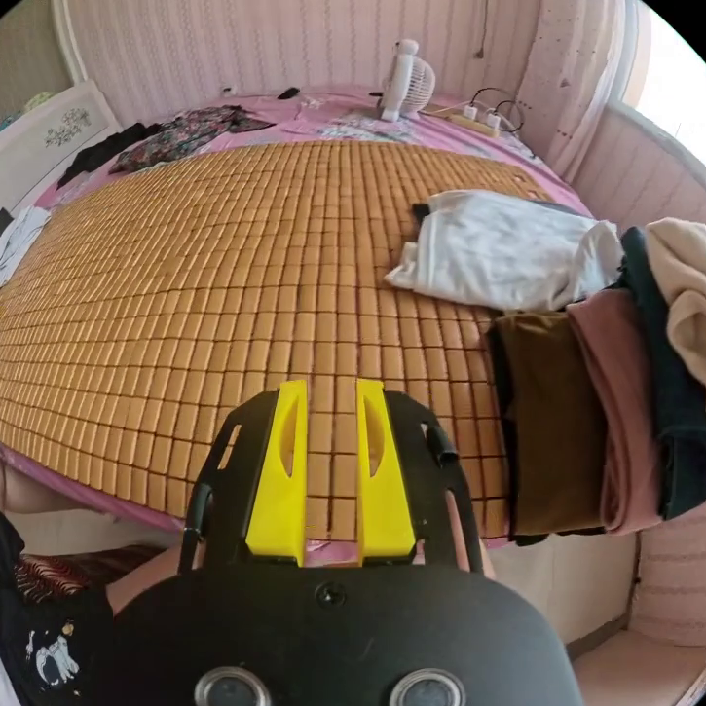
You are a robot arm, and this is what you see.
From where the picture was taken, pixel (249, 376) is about 26 centimeters away.
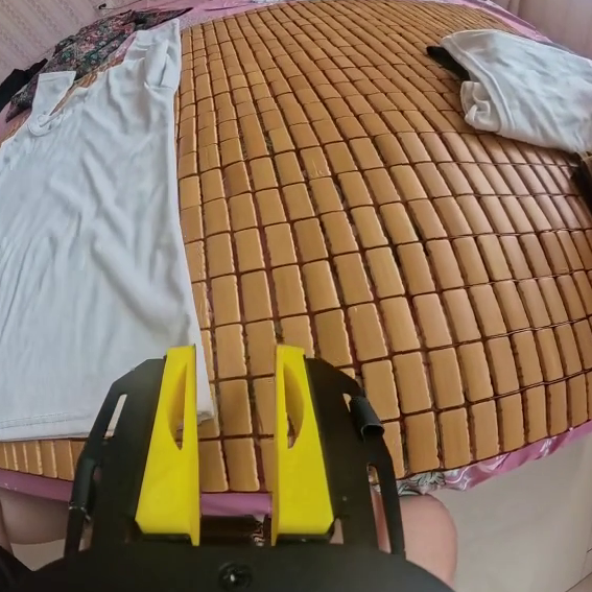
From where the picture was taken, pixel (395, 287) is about 20 centimeters away.
